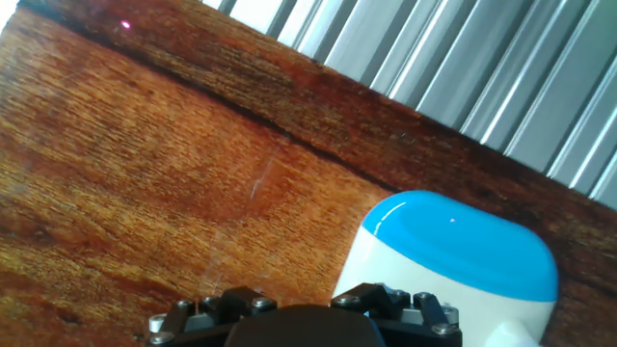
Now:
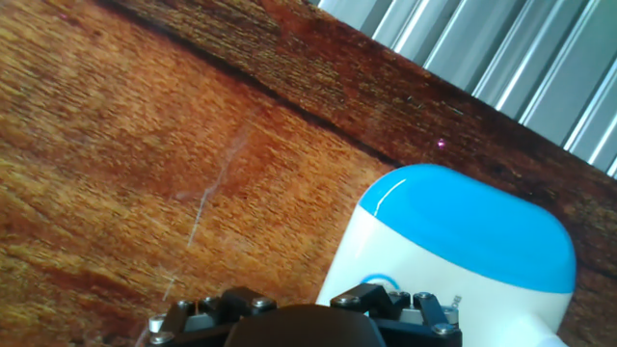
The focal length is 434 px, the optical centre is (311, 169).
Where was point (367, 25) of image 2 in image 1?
[365, 77]
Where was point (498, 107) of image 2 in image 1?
[483, 141]
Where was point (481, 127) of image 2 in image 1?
[469, 157]
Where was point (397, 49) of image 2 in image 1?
[391, 96]
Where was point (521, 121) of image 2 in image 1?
[504, 153]
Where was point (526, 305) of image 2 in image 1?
[509, 312]
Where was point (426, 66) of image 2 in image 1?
[417, 109]
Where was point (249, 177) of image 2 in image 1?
[271, 202]
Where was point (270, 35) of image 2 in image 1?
[285, 88]
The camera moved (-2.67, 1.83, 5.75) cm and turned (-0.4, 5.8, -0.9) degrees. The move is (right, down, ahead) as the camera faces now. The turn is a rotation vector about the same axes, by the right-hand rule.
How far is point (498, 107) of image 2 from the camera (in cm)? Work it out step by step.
Match in image 1: (483, 141)
Lens distortion: small
Corrected for the turn = (483, 141) rotated by (0.4, -5.8, 0.9) degrees = (434, 141)
Disparity in x = 434 - 498 = -64 px
Pixels from centre = 434 - 311 = 123 px
Depth = (focal length * move right - pixels from centre * move ahead) / disparity = (434 * (-2.67) - 123 * 5.75) / (-64) = (-1158.78 - 707.25) / (-64) = -1866.03 / (-64) = 29.2 cm
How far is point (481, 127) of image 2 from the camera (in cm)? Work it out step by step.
Match in image 1: (469, 157)
Lens distortion: small
Corrected for the turn = (469, 157) rotated by (0.4, -5.8, 0.9) degrees = (421, 156)
Disparity in x = 421 - 481 = -60 px
Pixels from centre = 421 - 311 = 110 px
Depth = (focal length * move right - pixels from centre * move ahead) / disparity = (434 * (-2.67) - 110 * 5.75) / (-60) = (-1158.78 - 632.5) / (-60) = -1791.28 / (-60) = 29.9 cm
